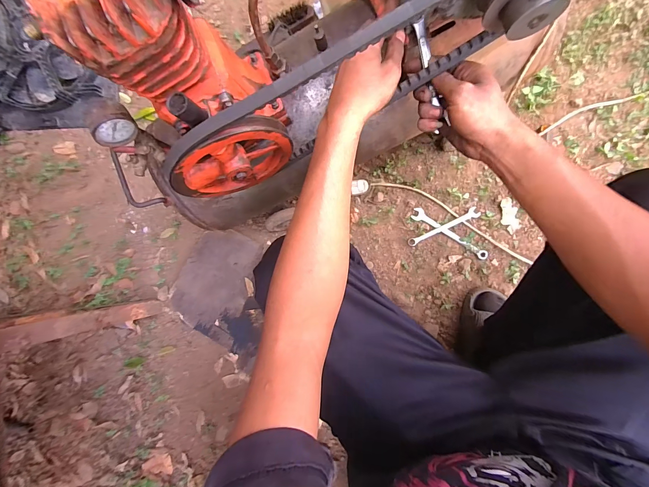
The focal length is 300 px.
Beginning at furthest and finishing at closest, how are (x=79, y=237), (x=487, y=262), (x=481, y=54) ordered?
(x=79, y=237), (x=487, y=262), (x=481, y=54)

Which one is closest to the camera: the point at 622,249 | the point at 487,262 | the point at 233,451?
the point at 233,451

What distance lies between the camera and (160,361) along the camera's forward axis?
0.768 meters

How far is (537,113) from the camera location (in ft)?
2.062

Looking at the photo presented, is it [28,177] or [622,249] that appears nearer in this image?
[622,249]

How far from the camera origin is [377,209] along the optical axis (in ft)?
2.284

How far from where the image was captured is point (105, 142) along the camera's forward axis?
36.8cm

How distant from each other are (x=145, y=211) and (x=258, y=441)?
0.767 metres

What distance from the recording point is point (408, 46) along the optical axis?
36.6cm

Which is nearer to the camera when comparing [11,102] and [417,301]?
[417,301]

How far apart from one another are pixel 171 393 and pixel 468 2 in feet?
3.099

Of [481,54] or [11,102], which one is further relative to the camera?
[11,102]

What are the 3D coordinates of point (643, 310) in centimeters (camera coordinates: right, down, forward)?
(26.3, 5.5, 24.3)

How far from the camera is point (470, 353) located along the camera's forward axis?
584 mm

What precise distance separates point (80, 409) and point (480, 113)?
109.5 cm

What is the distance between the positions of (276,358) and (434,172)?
56.5 centimetres

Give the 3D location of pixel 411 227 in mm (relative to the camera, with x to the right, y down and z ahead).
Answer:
(202, -37, 683)

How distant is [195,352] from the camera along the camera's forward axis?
751 mm

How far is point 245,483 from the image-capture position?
203mm

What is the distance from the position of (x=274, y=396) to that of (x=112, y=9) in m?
0.325

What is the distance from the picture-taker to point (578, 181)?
272 mm

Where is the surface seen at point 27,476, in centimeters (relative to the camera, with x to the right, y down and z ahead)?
(-80.3, 63.1, 79.8)

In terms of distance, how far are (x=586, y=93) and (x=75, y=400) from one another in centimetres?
142.3
